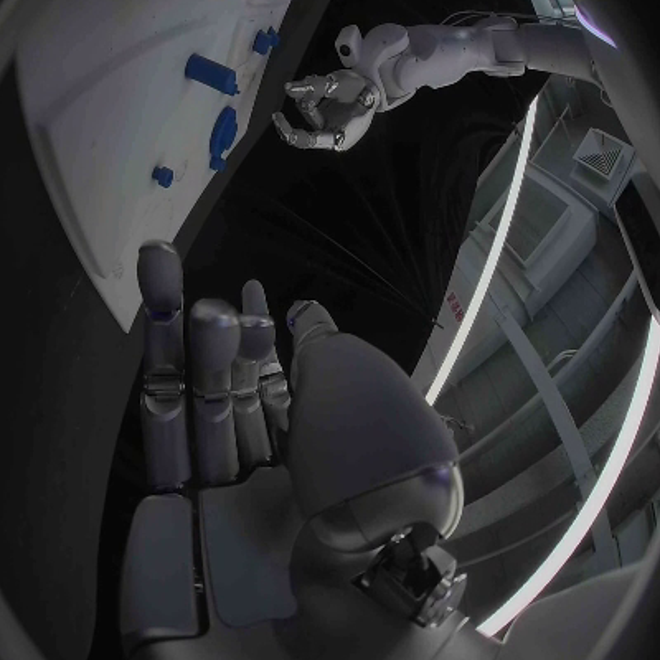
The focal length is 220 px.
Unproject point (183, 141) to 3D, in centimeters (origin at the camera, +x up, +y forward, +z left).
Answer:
(14.6, 15.4, 13.6)

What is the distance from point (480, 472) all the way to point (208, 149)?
3.325 metres

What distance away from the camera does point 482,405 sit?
7.749ft

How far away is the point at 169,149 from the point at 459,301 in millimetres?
3565

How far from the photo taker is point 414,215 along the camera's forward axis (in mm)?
1033

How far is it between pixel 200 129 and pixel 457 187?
1373 millimetres

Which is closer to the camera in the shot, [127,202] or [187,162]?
[127,202]

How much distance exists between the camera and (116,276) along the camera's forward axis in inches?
5.08

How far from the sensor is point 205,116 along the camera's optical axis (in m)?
0.173

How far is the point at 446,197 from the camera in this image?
1.084m

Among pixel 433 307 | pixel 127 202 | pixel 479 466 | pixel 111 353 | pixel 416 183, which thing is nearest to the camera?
pixel 127 202

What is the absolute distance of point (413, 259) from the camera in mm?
1162

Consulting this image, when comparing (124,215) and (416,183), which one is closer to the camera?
(124,215)

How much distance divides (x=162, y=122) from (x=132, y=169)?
37 millimetres

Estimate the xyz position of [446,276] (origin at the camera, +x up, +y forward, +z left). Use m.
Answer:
(0.285, 1.375, -0.784)

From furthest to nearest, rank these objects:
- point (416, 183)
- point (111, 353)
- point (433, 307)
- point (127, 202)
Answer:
point (433, 307) > point (416, 183) > point (111, 353) > point (127, 202)

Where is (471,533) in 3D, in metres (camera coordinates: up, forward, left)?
(-1.995, 2.017, -1.788)

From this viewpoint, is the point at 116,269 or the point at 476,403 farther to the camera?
the point at 476,403

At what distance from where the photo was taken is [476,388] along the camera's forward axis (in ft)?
8.165

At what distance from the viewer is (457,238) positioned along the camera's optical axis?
1302 millimetres

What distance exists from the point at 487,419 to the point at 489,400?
0.195m

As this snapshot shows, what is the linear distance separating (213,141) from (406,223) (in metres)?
0.990

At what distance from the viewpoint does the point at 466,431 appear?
2392mm
